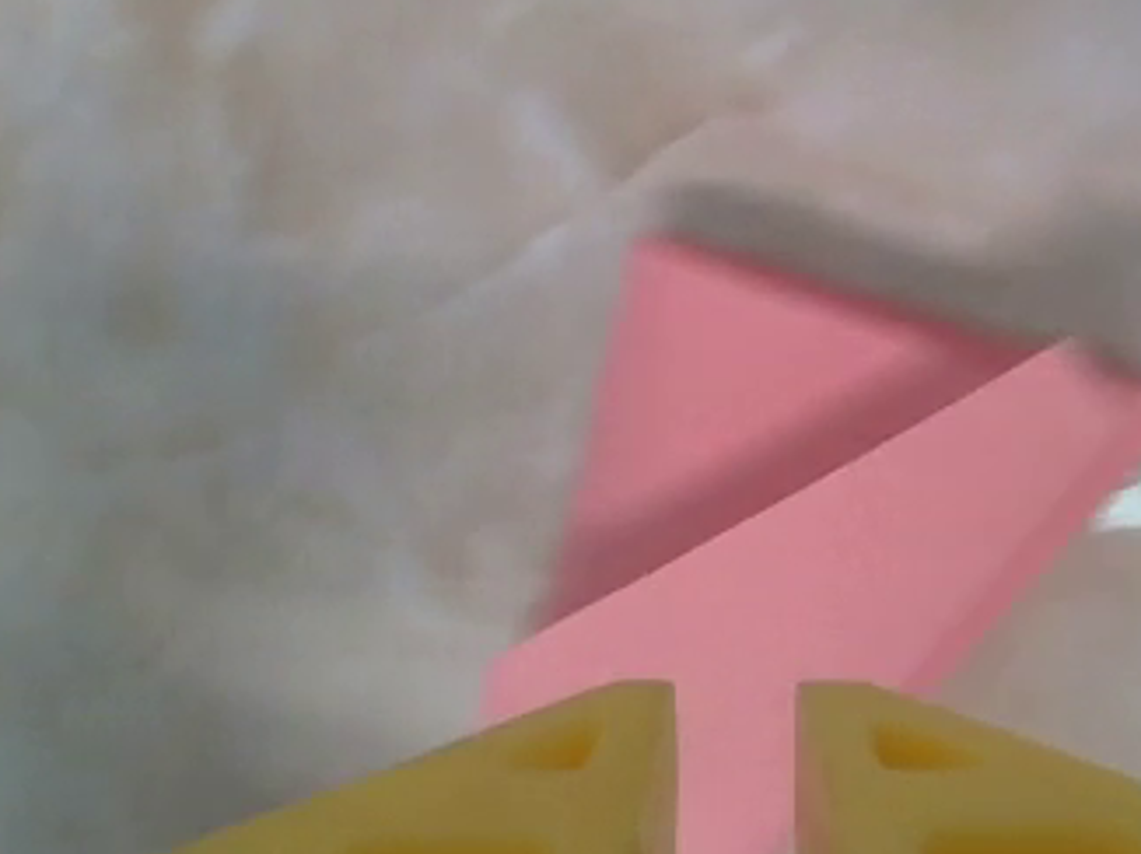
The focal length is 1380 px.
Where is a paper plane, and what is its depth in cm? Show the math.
Location: (827, 481)
Endpoints: (606, 367), (940, 676)
Span in the image = √((940 − 606)² + (676 − 367)²) = 455 px
Actual span ≈ 7.1 cm
Distance = focal length × actual span / span in the image = 1380 × 7.1 / 455 = 21.5 cm
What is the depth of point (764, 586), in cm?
20.8
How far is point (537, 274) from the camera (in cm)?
23.3
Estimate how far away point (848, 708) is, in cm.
8.4
